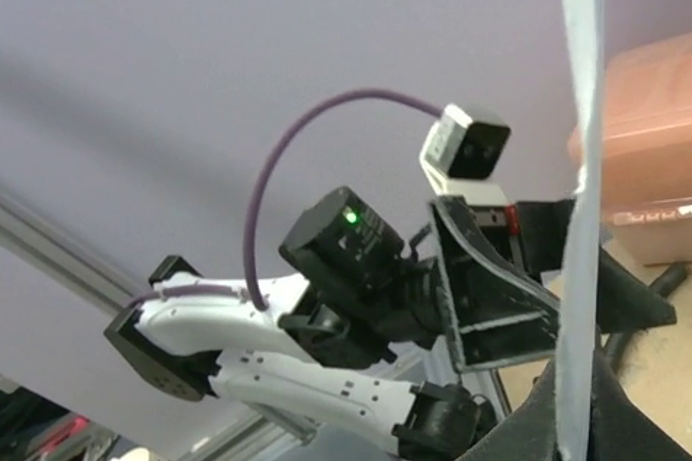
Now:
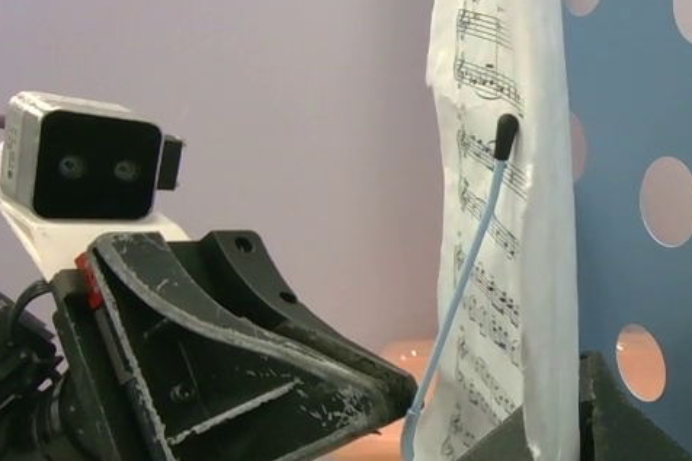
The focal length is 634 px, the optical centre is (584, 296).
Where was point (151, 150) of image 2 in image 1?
moved
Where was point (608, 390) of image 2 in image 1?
on the gripper
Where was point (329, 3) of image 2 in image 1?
out of view
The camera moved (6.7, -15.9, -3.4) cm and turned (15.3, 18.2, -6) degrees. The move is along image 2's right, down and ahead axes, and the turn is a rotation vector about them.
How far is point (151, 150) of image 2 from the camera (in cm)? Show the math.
Same point in image 1: it moved, so can't triangulate
Depth: about 25.3 cm
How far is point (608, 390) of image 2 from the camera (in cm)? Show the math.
Same point in image 1: it moves with the camera, so can't triangulate
Depth: about 11.3 cm
